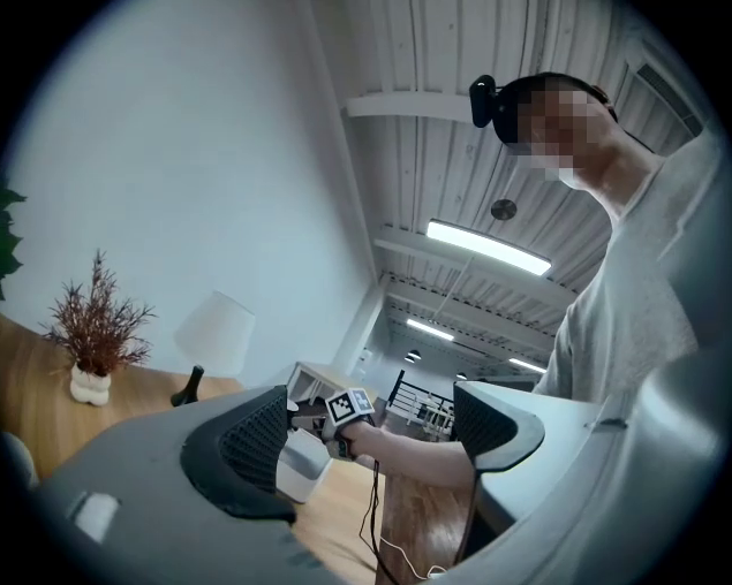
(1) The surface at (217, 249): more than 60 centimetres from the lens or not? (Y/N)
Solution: Y
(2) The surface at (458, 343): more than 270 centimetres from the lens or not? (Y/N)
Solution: Y
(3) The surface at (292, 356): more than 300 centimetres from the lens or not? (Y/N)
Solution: N
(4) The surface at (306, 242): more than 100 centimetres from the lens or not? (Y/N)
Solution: Y
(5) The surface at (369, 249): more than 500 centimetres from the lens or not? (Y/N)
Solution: N
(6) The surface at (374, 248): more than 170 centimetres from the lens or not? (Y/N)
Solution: Y
